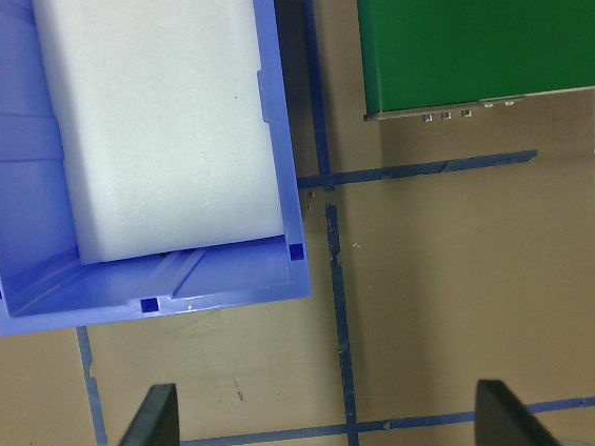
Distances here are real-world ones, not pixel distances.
Prompt: how far the spot at pixel (504,268) from the spot at pixel (315,116)
Tell me briefly.
Response: About 21.8 cm apart.

Prompt: how far the spot at pixel (301,203) from the spot at pixel (359,288)
Tell me briefly.
Response: About 9.4 cm apart.

Prompt: how far the spot at pixel (508,193) from the spot at pixel (286,402)
Tell me briefly.
Response: About 27.8 cm apart.

Prompt: Say the depth of the spot at pixel (286,402). Tell me briefly.
Response: Estimated at 46.3 cm.

Prompt: By what amount is the spot at pixel (315,116) deeper than the spot at pixel (407,53)? Tell me briefly.
Response: Approximately 7.6 cm.

